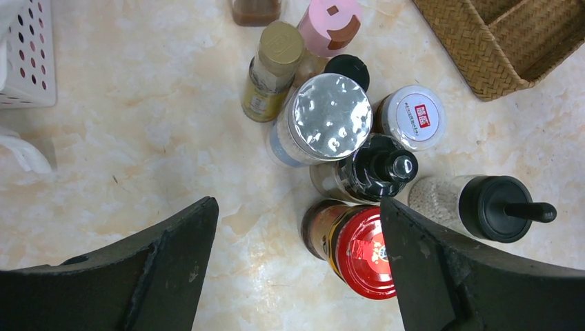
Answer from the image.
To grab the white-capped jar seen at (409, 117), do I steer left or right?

right

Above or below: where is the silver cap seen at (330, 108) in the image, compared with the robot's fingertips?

The silver cap seen at (330, 108) appears above the robot's fingertips in the image.

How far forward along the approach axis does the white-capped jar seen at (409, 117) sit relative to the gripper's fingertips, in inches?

Something like 4.9 inches.

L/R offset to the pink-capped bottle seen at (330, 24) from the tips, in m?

Roughly 0.027 metres right.

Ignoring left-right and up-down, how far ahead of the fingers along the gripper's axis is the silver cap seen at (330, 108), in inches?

2.9 inches from the fingertips.

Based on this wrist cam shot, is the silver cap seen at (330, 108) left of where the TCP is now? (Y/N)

N

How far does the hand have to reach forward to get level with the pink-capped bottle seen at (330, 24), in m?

Around 0.166 metres to go.

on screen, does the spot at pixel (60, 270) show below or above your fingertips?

In the shot, the spot at pixel (60, 270) is below the fingertips.

